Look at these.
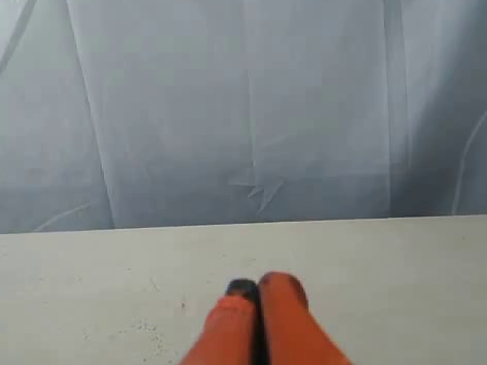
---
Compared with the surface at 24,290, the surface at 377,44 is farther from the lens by 4 inches.
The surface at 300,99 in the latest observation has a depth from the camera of 31 inches.
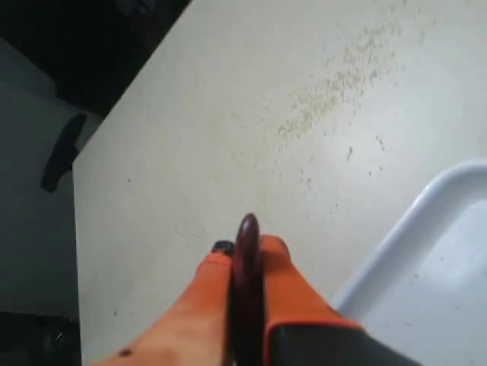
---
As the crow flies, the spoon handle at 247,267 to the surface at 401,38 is 10 inches.
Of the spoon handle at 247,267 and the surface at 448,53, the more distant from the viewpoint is the surface at 448,53.
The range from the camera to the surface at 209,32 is 21 inches.
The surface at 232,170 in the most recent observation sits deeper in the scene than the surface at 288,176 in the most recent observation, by 2 inches.
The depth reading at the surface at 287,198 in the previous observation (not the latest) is 35 inches.
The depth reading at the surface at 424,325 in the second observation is 7 inches.
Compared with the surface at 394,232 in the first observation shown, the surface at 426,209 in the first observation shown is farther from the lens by 6 inches.
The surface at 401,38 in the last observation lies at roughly 11 inches from the camera.
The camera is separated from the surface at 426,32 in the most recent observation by 11 inches.
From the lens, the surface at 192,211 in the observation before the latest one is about 35 inches away.
